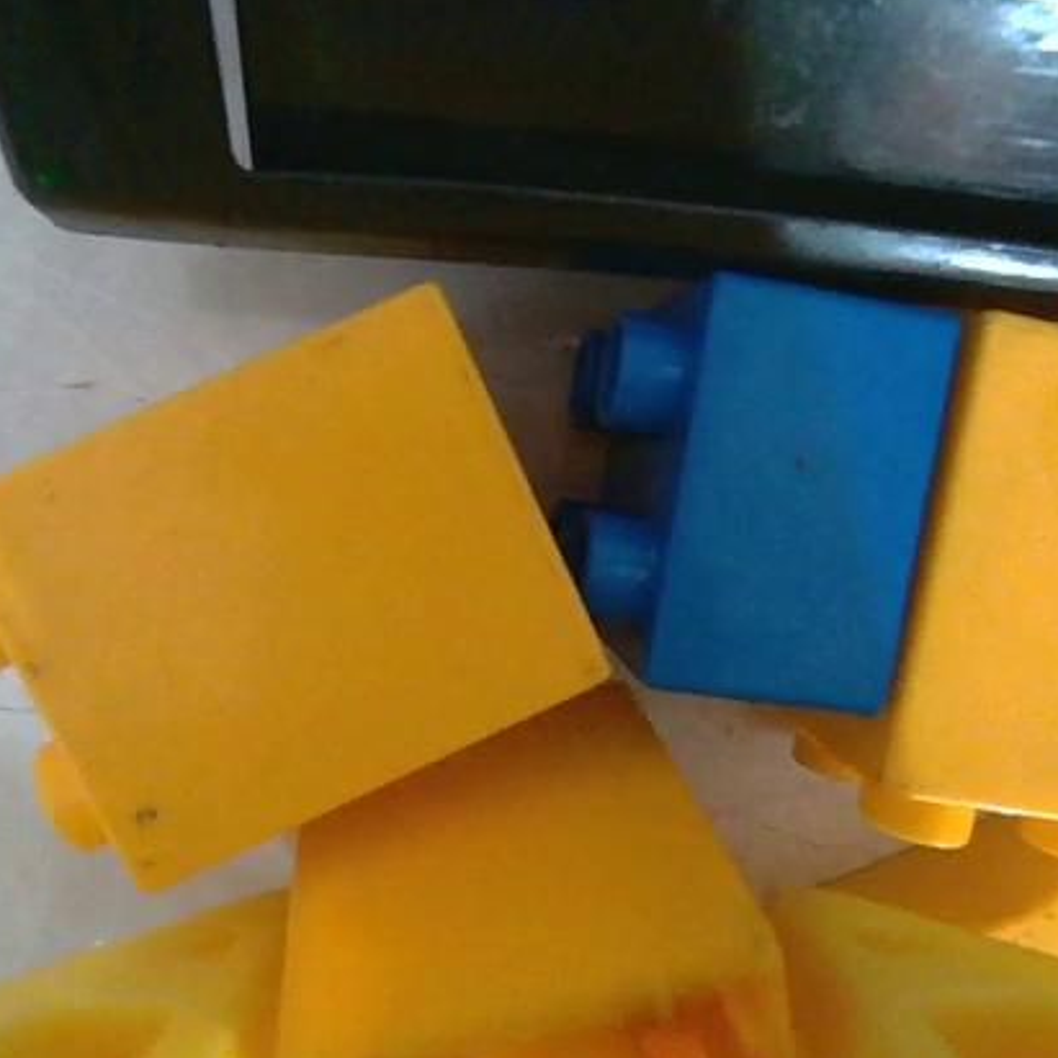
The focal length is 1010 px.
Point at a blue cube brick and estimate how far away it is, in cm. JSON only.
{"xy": [740, 557], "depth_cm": 7.6}
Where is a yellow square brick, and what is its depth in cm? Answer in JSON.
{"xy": [281, 588], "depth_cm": 7.0}
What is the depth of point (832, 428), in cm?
7.5
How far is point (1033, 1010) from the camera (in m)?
0.070
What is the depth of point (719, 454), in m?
0.075
